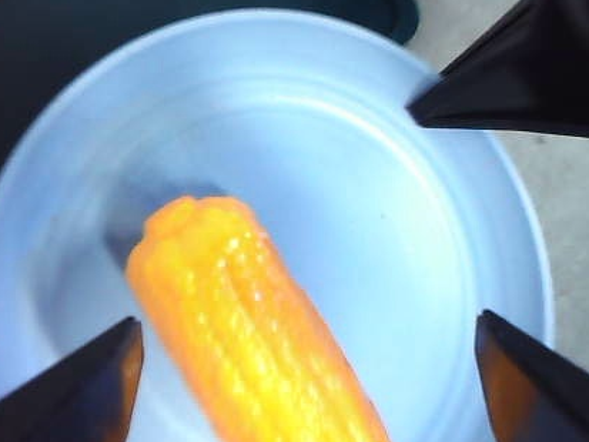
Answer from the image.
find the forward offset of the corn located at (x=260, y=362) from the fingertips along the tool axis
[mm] roughly 69 mm
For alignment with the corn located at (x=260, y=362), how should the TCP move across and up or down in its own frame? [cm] left 1.7 cm, down 5.8 cm
